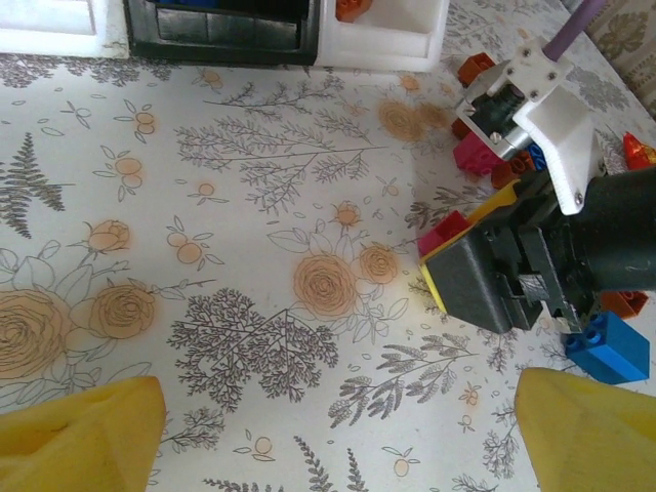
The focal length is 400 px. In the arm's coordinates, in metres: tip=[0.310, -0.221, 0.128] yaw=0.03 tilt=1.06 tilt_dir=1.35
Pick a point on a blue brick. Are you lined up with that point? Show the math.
Blue brick: at (609, 351)
Going straight down, the gripper lands at: (241, 441)
Offset right in the image ≈ 0.232 m
Offset up in the image ≈ 0.059 m
Image right, in the arm's axes = (cos(yaw), sin(yaw)) = (cos(0.03), sin(0.03)) = (1.000, 0.030)
Image up, in the arm's axes = (-sin(yaw), cos(yaw)) = (-0.030, 1.000)
Move = offset right · image right + offset up · image up = 0.232 · (1.000, 0.030) + 0.059 · (-0.030, 1.000) = (0.230, 0.066) m
Target = tip + move = (0.310, -0.221) + (0.230, 0.066) = (0.540, -0.155) m
Distance to move = √(0.230² + 0.066²) = 0.239 m
Lined up (within 0.02 m)? 0.239 ≥ 0.02, so no
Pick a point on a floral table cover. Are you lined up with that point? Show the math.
Floral table cover: at (212, 224)
Going straight down, the gripper lands at: (241, 441)
Offset right in the image ≈ -0.030 m
Offset up in the image ≈ 0.109 m
Image right, in the arm's axes = (cos(yaw), sin(yaw)) = (cos(0.03), sin(0.03)) = (1.000, 0.030)
Image up, in the arm's axes = (-sin(yaw), cos(yaw)) = (-0.030, 1.000)
Move = offset right · image right + offset up · image up = -0.030 · (1.000, 0.030) + 0.109 · (-0.030, 1.000) = (-0.033, 0.108) m
Target = tip + move = (0.310, -0.221) + (-0.033, 0.108) = (0.277, -0.113) m
Distance to move = √((-0.033)² + 0.108²) = 0.113 m
Lined up (within 0.02 m)? 0.113 ≥ 0.02, so no
